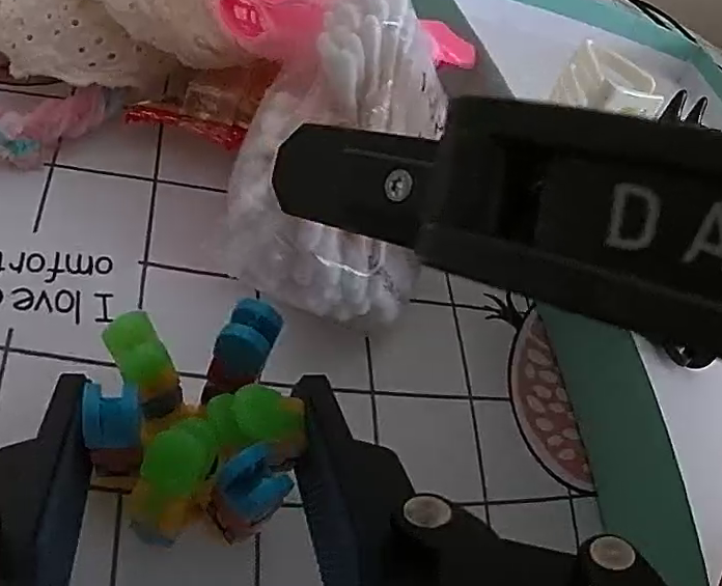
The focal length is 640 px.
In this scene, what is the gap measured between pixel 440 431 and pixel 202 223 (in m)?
0.08

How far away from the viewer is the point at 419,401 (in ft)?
0.53

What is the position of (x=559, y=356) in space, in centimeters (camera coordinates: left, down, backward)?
(-6.1, 2.0, -18.8)

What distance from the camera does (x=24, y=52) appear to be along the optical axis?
0.14 metres

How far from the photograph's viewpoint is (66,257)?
14.3 cm

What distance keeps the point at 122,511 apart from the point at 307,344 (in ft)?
0.20

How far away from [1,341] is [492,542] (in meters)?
0.11

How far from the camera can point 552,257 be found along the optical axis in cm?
5.9

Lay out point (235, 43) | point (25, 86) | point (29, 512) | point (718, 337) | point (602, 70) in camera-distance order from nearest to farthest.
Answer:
point (718, 337) < point (29, 512) < point (235, 43) < point (25, 86) < point (602, 70)

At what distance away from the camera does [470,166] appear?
2.56 inches

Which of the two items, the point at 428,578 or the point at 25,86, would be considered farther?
the point at 25,86

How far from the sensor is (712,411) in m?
0.20

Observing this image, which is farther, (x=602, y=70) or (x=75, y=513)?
(x=602, y=70)

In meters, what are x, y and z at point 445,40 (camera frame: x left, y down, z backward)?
(-0.033, -0.086, -0.210)

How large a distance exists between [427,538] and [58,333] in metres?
0.10

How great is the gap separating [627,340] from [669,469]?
0.120 ft

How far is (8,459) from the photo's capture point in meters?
0.08

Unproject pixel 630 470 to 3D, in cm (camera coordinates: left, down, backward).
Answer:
(-7.5, 4.8, -15.8)

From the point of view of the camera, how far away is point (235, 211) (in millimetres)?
143

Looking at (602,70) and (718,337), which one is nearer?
(718,337)

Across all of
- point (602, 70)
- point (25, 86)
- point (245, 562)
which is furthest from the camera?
point (602, 70)

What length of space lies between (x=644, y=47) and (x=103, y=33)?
12.96 inches

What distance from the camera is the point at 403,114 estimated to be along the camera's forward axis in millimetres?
137
